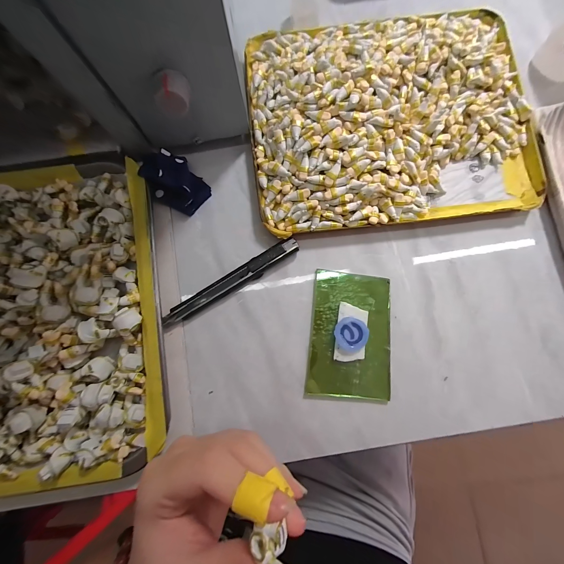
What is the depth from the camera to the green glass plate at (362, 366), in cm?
20.7
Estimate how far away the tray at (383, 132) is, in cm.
21.3
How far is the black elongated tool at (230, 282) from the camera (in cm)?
21.3
